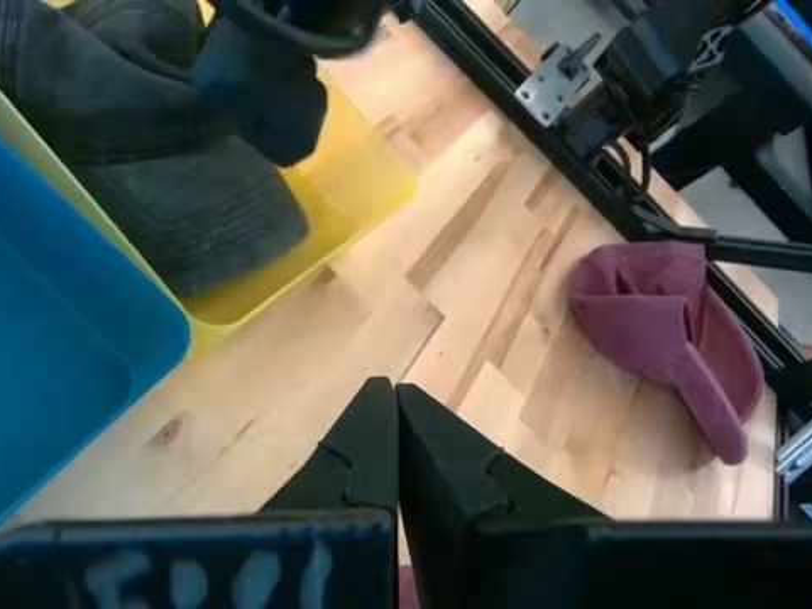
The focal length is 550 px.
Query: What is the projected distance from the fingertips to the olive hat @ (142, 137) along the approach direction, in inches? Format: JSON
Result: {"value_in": 8.2}
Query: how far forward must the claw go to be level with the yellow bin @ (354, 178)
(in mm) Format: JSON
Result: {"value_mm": 328}
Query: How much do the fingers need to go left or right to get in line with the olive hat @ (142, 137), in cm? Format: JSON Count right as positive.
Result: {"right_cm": -12.2}
